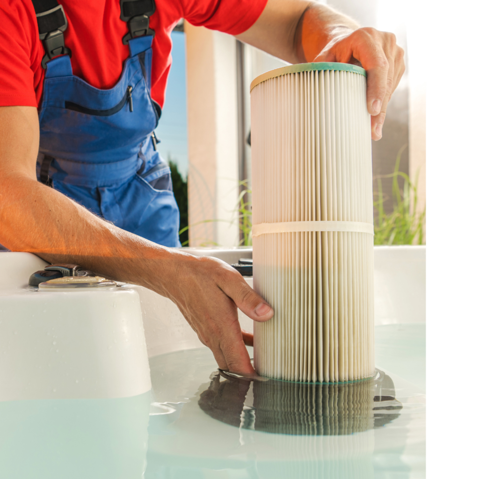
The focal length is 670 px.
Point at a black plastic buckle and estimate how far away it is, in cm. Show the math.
Position in the image: (54, 39)
Edges: (45, 68), (56, 6)
Size in the image = sqrt((56 - 45)**2 + (68 - 6)**2) = 63 px
True size ~ 9.3 cm
Depth = focal length * true size / size in the image = 670 * 9.3 / 63 = 98.9 cm
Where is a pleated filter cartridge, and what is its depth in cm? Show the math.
Position in the image: (313, 223)
Edges: (311, 63), (320, 381)
Size in the image = sqrt((320 - 311)**2 + (381 - 63)**2) = 318 px
True size ~ 32.9 cm
Depth = focal length * true size / size in the image = 670 * 32.9 / 318 = 69.3 cm
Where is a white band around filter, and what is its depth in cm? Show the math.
Position in the image: (312, 227)
Edges: (253, 228), (373, 226)
Size in the image = sqrt((373 - 253)**2 + (228 - 226)**2) = 120 px
True size ~ 12.4 cm
Depth = focal length * true size / size in the image = 670 * 12.4 / 120 = 69.2 cm
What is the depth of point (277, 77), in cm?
69.6
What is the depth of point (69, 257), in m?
0.79
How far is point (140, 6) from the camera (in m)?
1.06
